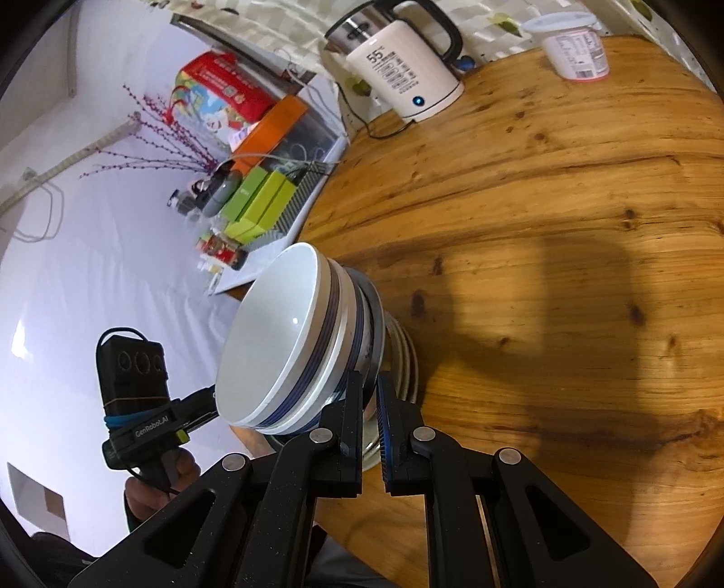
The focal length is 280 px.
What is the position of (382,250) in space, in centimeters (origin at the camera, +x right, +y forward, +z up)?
(2.3, 30.8, 6.3)

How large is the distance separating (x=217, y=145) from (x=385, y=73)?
29.33 inches

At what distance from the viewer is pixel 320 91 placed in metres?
0.608

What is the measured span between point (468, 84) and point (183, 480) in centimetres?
68.7

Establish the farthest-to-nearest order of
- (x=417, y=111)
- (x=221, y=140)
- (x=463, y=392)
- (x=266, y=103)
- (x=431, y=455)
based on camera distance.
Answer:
(x=221, y=140)
(x=266, y=103)
(x=417, y=111)
(x=463, y=392)
(x=431, y=455)

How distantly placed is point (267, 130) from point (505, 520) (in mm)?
786

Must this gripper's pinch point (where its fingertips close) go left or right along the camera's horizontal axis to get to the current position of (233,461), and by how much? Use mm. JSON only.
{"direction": "left", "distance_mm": 37}

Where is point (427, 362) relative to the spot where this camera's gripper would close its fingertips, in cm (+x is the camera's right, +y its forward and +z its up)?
(4.9, 7.4, -0.5)

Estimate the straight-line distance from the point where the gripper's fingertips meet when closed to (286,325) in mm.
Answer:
70

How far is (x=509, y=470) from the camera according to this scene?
56mm

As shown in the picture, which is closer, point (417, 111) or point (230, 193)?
point (417, 111)

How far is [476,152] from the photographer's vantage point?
0.265 m

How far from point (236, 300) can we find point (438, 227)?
112.7cm

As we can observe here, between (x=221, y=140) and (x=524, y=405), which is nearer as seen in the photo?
(x=524, y=405)

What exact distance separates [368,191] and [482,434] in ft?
1.202

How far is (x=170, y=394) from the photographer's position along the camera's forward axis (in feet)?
3.104

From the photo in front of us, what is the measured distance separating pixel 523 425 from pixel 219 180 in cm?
74.9

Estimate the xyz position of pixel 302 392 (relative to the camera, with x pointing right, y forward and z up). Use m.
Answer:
(-0.025, 0.114, -0.037)

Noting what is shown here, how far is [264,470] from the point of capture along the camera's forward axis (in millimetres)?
67

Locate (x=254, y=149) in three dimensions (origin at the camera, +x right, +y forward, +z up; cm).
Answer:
(-28.0, 60.9, 41.4)

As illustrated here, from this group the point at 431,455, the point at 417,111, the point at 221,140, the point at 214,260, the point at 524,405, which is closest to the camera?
the point at 431,455

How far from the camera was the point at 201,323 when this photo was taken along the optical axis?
1.067 metres

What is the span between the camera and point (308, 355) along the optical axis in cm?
11.1

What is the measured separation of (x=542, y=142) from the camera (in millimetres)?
200

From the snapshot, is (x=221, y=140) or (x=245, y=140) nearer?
(x=245, y=140)

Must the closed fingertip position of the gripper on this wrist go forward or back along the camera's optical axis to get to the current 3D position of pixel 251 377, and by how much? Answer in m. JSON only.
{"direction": "forward", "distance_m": 0.034}

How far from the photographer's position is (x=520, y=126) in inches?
9.02
